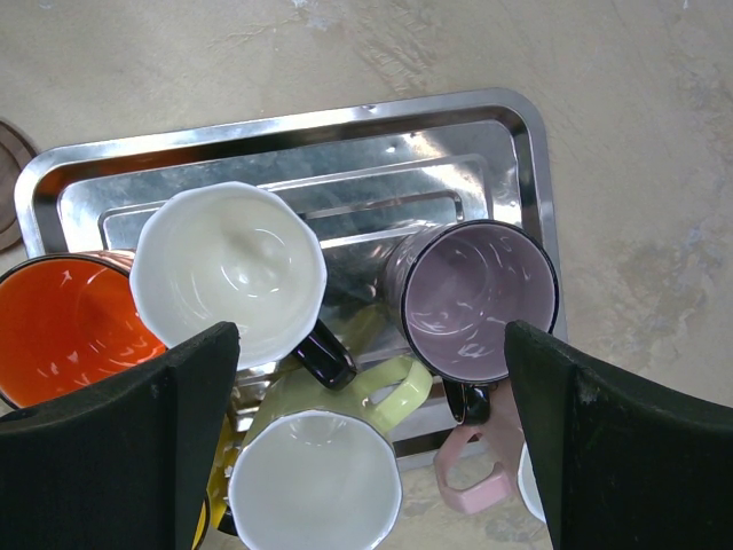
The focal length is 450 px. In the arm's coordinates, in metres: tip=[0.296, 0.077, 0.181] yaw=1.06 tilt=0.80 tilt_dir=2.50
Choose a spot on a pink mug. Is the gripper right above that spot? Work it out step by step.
Pink mug: at (502, 432)
Going straight down, the gripper lands at: (340, 280)
Error right in the picture: about 0.084 m
Error up in the picture: about -0.078 m
Picture right, in the arm's axes = (cos(yaw), sin(yaw)) = (cos(1.06), sin(1.06)) = (0.489, 0.872)
Picture up, in the arm's axes = (-sin(yaw), cos(yaw)) = (-0.872, 0.489)
Move = error right * picture right + error up * picture up = 0.084 * (0.489, 0.872) + (-0.078) * (-0.872, 0.489) = (0.109, 0.035) m
Target = tip + move = (0.296, 0.077) + (0.109, 0.035) = (0.405, 0.112) m
Distance to move = sqrt(0.109^2 + 0.035^2) = 0.114 m
Lined up (within 0.02 m)? 0.114 >= 0.02, so no
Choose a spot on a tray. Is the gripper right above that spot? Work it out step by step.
Tray: at (370, 172)
Going straight down, the gripper lands at: (340, 280)
Error right in the picture: about 0.021 m
Error up in the picture: about 0.075 m
Picture right, in the arm's axes = (cos(yaw), sin(yaw)) = (cos(1.06), sin(1.06)) = (0.489, 0.872)
Picture up, in the arm's axes = (-sin(yaw), cos(yaw)) = (-0.872, 0.489)
Move = error right * picture right + error up * picture up = 0.021 * (0.489, 0.872) + 0.075 * (-0.872, 0.489) = (-0.055, 0.055) m
Target = tip + move = (0.296, 0.077) + (-0.055, 0.055) = (0.241, 0.132) m
Distance to move = sqrt((-0.055)^2 + 0.055^2) = 0.078 m
Lined up (within 0.02 m)? 0.078 >= 0.02, so no
